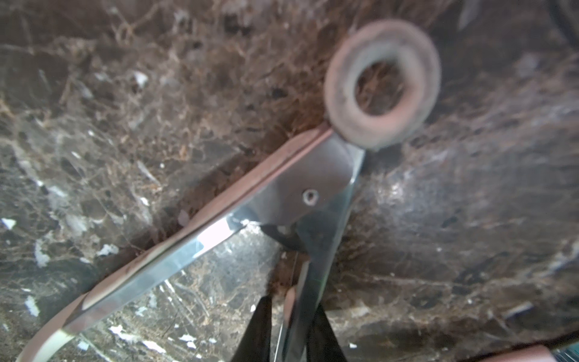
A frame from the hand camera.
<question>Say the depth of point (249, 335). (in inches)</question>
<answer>Point (249, 335) sits about 2.7 in away.</answer>
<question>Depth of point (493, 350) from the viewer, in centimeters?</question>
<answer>9.3 cm, roughly.</answer>
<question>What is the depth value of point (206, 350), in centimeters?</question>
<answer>Around 12.5 cm.</answer>
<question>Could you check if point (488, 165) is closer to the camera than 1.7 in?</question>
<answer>No.</answer>
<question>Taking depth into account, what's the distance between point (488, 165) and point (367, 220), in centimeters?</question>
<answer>roughly 3.9 cm</answer>
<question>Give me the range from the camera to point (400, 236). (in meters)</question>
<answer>0.077 m from the camera.</answer>
